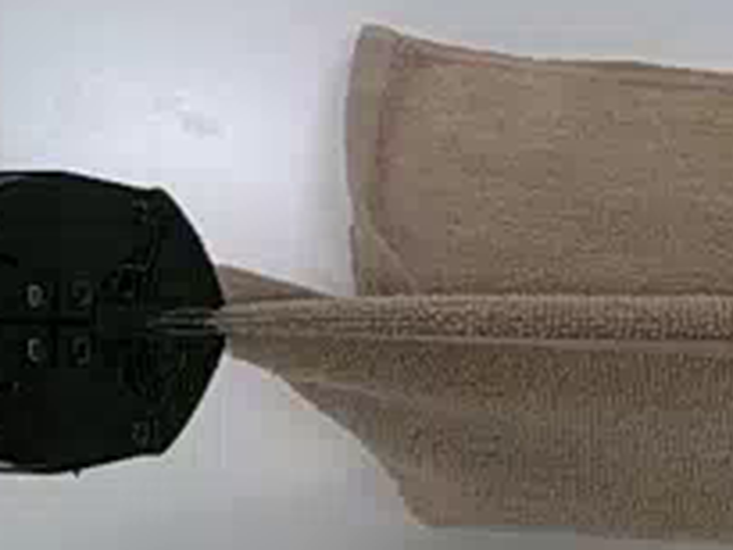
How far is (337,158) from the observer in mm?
341

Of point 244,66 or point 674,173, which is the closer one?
point 674,173

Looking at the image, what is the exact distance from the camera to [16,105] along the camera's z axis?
0.374 metres

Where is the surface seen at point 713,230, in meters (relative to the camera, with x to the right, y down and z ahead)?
(0.138, -0.018, 0.294)

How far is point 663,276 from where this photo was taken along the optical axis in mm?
288

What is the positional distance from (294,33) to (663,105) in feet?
0.566

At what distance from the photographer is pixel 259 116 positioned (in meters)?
0.356

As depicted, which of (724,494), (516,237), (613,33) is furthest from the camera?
(613,33)

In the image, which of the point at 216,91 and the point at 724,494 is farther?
the point at 216,91

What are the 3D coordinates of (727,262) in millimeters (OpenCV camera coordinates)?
(141, -5, 287)

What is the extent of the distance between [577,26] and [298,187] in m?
0.152

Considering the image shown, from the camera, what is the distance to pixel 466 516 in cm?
26.1

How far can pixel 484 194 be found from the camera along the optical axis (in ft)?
1.035

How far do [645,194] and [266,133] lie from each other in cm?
16.5

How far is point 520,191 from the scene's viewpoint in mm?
314

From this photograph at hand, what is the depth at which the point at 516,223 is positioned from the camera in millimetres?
307

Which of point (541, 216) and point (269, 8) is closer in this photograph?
point (541, 216)

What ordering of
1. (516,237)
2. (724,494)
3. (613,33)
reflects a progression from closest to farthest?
(724,494), (516,237), (613,33)

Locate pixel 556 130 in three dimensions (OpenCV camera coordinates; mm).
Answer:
(81, -62, 327)

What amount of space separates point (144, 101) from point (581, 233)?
0.203 meters

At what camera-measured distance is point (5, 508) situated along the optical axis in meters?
0.288

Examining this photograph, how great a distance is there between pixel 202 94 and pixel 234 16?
48 millimetres

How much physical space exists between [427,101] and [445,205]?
5.4 centimetres
